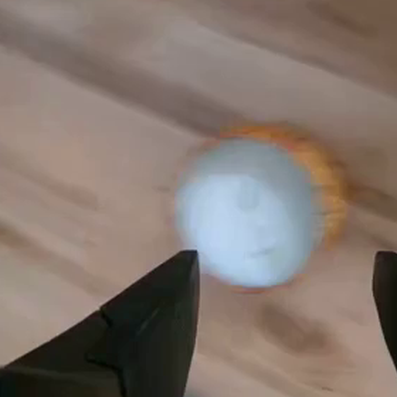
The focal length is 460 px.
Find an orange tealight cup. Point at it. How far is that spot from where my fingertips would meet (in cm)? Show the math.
Where the fingertips would meet: at (294, 267), depth ≈ 10.9 cm
Orange tealight cup: at (264, 209), depth ≈ 16.2 cm
Ahead = object depth − fingertip depth = 16.2 − 10.9 = 5.3 cm
Right of the fingertips ≈ -0.6 cm
Down from the fingertips ≈ -1.2 cm
Distance = √(ahead² + right² + down²) = √(5.3² + (-0.6)² + (-1.2)²) = 5.5 cm
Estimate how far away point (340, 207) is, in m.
0.184
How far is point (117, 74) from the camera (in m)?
0.207
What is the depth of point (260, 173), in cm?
16.0
